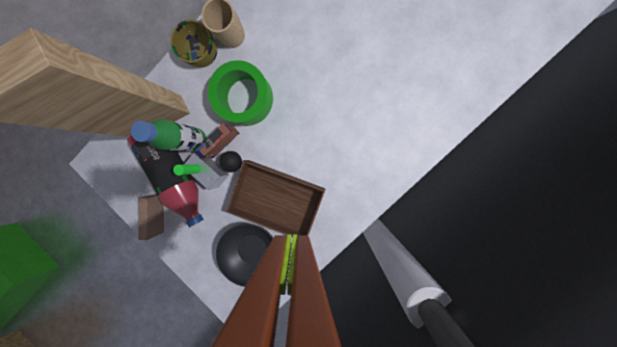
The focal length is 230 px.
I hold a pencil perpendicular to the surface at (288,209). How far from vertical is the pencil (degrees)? 0
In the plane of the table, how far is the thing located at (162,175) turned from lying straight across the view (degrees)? 61
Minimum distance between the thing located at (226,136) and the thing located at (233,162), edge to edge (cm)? 1.3
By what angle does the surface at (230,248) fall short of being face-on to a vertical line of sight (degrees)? 34
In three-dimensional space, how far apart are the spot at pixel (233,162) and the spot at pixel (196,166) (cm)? 6.5
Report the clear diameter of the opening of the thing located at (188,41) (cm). 7.0
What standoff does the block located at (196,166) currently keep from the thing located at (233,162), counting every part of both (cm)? 0.7
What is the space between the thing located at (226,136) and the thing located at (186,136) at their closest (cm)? 1.0
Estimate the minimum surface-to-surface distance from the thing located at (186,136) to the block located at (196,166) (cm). 1.1
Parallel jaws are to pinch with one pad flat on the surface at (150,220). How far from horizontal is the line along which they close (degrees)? 2
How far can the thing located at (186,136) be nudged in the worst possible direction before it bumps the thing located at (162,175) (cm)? 0.7
